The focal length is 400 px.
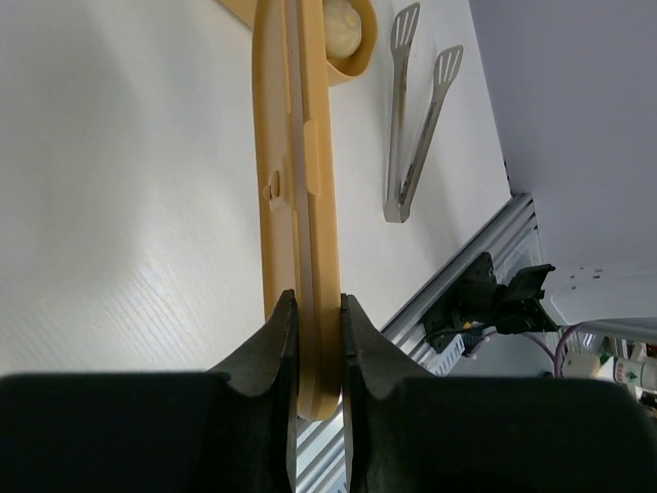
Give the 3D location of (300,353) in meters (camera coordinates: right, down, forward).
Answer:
(-0.009, 0.032, 0.125)

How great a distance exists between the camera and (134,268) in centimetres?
31.9

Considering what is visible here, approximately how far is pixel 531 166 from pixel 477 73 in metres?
0.23

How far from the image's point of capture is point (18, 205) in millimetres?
269

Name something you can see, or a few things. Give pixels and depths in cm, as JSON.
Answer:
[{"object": "lid", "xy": [309, 205], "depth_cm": 12.6}]

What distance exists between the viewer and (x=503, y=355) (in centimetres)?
74.7

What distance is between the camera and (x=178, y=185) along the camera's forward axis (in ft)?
1.11

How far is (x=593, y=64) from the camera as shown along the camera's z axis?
62.4 centimetres

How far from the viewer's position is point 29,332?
0.902ft

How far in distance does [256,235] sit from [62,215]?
0.16m

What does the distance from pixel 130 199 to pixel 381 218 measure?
295mm

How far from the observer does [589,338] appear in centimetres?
93.2

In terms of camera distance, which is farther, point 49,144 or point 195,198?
point 195,198

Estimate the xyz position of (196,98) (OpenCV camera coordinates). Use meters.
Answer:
(-0.116, -0.133, 0.347)

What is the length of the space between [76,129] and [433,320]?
0.48m

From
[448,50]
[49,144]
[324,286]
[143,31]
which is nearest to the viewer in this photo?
[324,286]

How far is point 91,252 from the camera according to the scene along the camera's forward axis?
0.30m

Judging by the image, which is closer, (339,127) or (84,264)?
(84,264)
